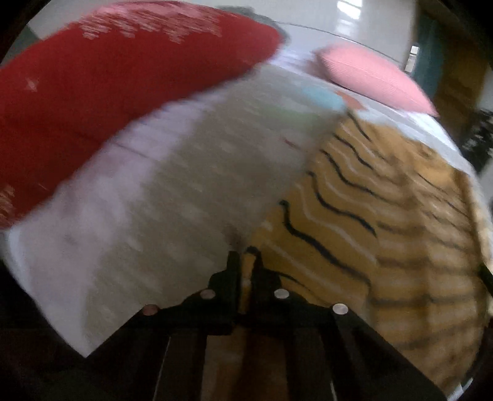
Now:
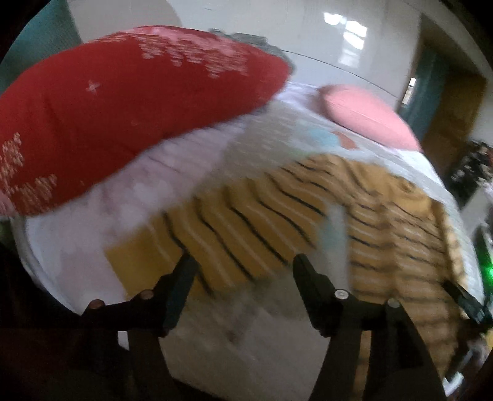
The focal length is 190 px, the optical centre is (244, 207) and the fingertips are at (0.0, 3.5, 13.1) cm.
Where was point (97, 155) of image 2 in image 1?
[53, 154]
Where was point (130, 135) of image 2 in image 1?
[87, 123]
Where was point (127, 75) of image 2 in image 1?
[70, 62]
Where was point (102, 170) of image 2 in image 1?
[63, 168]
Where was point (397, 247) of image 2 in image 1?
[426, 230]
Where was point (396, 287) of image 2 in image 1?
[426, 287]
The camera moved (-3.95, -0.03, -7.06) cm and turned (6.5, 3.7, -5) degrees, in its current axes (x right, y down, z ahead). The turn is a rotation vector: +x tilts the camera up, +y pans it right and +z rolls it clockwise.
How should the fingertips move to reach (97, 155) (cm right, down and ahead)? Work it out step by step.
In image 1: (53, 154)
Lens distortion: too large to triangulate
Estimated depth: about 20.2 cm
Right of the camera: about -20.8 cm
Down from the camera: about -7.3 cm
From the fingertips = (right, down, depth) - fingertips = (-20.8, -7.3, 20.2) - (0.0, 3.5, 13.1) = (-20.8, -10.8, 7.1) cm
Would closing now pinch that exact spot? no
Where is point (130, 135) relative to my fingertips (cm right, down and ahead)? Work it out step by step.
In image 1: (87, 123)
Lens distortion: too large to triangulate
Estimated depth: about 23.9 cm
Right of the camera: about -17.6 cm
Down from the camera: about -11.0 cm
From the fingertips = (right, down, depth) - fingertips = (-17.6, -11.0, 23.9) - (0.0, 3.5, 13.1) = (-17.6, -14.5, 10.8) cm
Would closing now pinch that exact spot? no
